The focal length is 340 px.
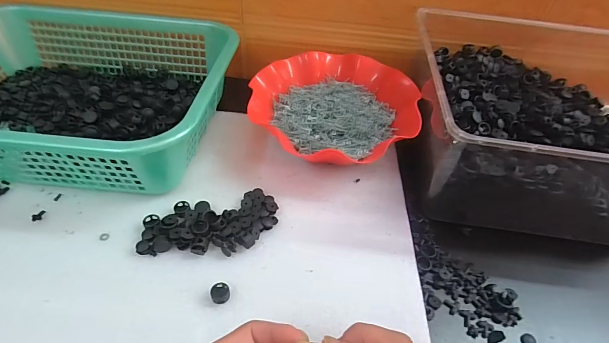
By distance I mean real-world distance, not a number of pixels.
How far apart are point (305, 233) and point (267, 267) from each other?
0.06m

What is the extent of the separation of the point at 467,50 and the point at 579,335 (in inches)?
15.51

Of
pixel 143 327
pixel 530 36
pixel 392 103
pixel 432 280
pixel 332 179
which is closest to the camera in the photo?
pixel 143 327

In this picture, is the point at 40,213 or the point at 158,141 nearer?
the point at 158,141

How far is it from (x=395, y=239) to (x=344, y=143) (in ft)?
0.46

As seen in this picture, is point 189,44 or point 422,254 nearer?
point 422,254

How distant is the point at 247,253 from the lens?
357mm

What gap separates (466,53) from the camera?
52.4 cm

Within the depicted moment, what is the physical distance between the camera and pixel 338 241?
1.228 ft

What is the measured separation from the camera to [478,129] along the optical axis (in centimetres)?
44.4

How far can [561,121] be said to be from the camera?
47.2 cm

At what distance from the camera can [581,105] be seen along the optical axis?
503 mm

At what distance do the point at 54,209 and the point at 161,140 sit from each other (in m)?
0.17

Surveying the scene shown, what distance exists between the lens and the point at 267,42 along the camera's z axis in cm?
59.1

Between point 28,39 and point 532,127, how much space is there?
76.2 centimetres

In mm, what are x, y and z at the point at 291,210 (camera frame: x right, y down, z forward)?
(-15, 45, 401)

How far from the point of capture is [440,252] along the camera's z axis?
0.38 meters

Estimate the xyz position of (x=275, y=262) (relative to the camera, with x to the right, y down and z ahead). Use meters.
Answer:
(-0.030, 0.093, 0.355)

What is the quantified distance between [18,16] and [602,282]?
0.85m

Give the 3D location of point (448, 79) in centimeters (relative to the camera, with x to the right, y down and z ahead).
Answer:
(20.6, -13.2, 49.2)

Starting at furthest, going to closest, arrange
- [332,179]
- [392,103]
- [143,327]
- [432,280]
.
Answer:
[392,103], [332,179], [432,280], [143,327]

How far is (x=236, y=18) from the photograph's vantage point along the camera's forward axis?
55.2 centimetres

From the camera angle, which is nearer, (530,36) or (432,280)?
(432,280)
